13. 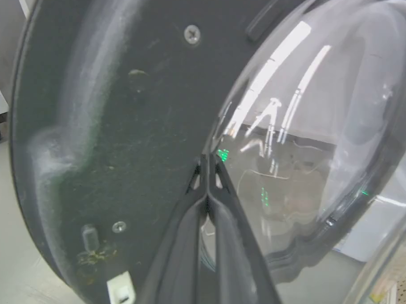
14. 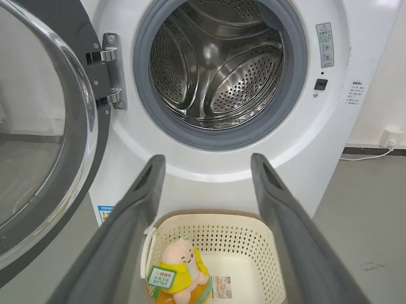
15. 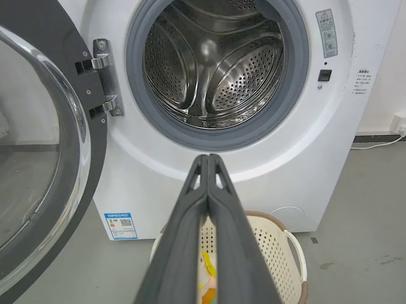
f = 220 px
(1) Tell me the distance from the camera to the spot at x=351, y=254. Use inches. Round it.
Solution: 23
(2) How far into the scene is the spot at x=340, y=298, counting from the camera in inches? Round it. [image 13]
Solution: 20
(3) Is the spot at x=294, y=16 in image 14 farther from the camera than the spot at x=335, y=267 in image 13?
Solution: No
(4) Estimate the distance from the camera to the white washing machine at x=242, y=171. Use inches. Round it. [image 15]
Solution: 20
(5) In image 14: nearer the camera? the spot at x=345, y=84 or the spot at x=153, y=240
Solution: spot at x=345, y=84
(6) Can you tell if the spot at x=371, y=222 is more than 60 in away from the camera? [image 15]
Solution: No
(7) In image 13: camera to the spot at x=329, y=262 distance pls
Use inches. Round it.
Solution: 23
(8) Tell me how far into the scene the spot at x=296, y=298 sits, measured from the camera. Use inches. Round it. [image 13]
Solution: 21
